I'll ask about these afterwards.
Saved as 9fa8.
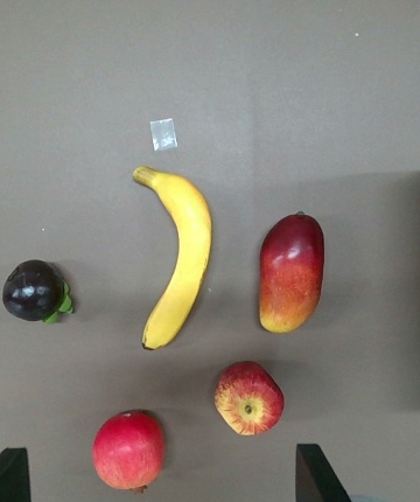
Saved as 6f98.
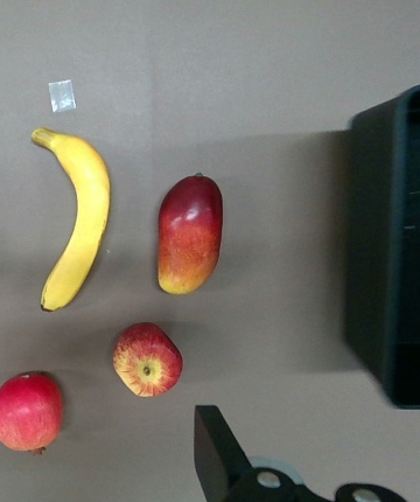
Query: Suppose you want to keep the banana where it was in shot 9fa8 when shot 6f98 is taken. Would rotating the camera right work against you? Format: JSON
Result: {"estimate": "yes"}
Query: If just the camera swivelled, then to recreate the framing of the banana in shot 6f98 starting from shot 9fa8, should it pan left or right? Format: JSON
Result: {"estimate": "right"}
